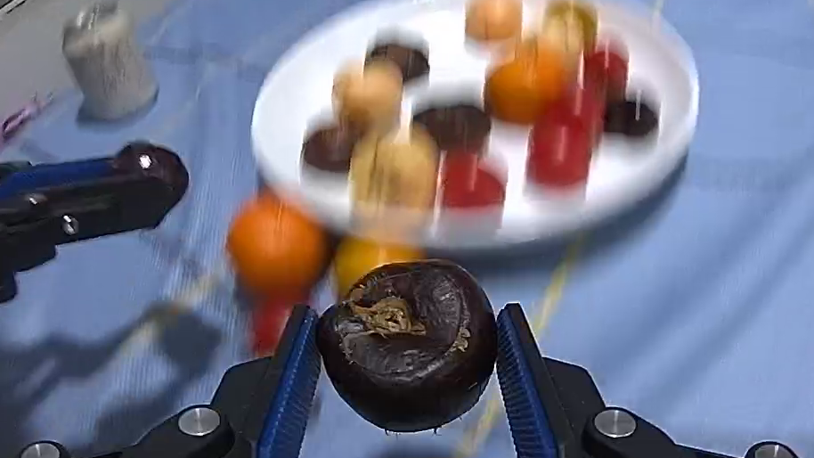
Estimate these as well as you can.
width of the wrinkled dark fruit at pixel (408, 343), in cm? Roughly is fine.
roughly 4 centimeters
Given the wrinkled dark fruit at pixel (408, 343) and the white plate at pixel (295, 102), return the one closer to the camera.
the wrinkled dark fruit
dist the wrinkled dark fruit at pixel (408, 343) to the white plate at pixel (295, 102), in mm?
roughly 252 millimeters
